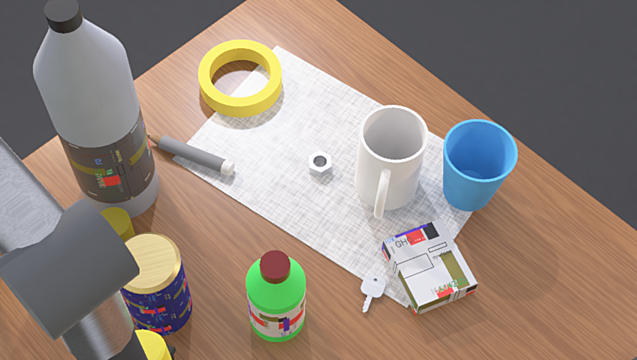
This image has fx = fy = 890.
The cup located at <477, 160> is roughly 7.8 centimetres across.
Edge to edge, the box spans 7.6 centimetres.
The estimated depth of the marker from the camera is 104.9 centimetres.
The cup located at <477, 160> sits 104.4 centimetres from the camera.
